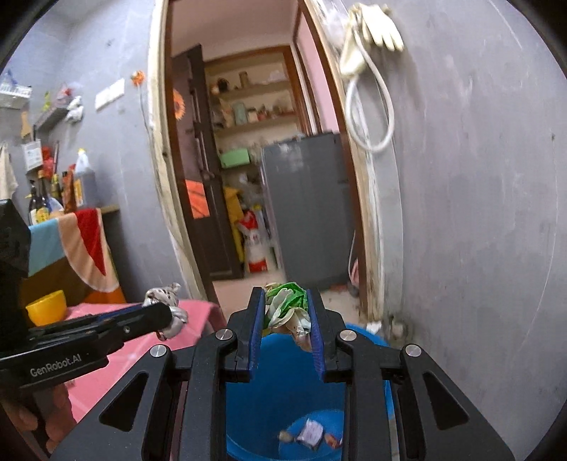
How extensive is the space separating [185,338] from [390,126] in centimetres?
74.5

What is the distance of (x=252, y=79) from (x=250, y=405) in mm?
2328

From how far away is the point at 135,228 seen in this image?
69.5cm

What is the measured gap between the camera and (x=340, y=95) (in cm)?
65.4

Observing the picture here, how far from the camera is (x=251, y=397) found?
31.0 centimetres

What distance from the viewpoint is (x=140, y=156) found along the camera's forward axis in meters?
0.64

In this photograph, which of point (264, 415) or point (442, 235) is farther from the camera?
point (442, 235)

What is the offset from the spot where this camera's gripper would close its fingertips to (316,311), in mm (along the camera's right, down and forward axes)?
(15, -3, -37)

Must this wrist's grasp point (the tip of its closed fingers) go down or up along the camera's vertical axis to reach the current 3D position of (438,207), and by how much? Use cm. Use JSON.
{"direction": "up", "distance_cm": 11.7}

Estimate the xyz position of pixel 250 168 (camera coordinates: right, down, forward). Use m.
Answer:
(-0.251, -0.548, 1.680)

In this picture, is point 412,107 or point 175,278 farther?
point 175,278

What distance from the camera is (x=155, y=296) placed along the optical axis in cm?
14.3

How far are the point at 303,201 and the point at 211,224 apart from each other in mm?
761

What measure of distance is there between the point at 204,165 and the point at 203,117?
37.5 centimetres

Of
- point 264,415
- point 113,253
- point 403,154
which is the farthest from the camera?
point 113,253

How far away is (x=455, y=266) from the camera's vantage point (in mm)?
450

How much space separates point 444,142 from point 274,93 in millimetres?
1849

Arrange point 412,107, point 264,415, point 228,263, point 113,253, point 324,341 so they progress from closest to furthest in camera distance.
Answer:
point 324,341, point 264,415, point 412,107, point 113,253, point 228,263

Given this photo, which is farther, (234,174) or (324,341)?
(234,174)

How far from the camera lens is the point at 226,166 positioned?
168.2 centimetres

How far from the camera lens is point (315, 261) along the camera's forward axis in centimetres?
116.3

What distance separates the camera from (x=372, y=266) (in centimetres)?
79.8

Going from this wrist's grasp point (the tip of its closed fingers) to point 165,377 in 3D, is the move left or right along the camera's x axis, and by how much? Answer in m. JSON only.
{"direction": "left", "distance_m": 0.040}

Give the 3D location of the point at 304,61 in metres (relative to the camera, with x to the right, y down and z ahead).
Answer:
(0.199, -1.486, 1.408)

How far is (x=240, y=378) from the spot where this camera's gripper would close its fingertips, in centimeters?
6.9

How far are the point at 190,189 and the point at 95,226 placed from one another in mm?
971

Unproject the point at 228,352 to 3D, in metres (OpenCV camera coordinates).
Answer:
(-0.019, 0.042, 0.070)
